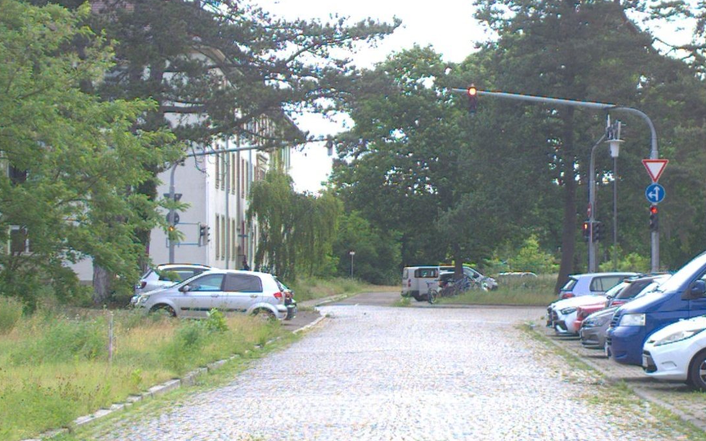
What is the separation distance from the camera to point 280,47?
241ft

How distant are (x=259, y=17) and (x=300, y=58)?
147 inches

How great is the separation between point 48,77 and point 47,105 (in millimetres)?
1301

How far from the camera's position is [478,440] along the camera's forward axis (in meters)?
20.4

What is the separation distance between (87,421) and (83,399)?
8.60ft

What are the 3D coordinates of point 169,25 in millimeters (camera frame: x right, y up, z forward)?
(-6003, 6337, 73358)

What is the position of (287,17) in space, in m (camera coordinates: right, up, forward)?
(-2.32, 7.20, 79.82)

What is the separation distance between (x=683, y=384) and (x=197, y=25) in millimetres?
44668

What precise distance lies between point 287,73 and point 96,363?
4806 cm

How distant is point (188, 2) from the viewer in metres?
75.9

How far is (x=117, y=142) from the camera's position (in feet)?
186

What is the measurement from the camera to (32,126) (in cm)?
5248

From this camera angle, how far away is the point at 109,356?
31373 millimetres

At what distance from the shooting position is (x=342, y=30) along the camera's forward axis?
7583 centimetres

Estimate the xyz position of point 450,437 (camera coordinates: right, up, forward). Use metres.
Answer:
(0.91, -2.00, 20.70)

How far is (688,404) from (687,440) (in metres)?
5.31

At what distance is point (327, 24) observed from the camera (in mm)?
79970

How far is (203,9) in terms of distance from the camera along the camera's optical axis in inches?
2925
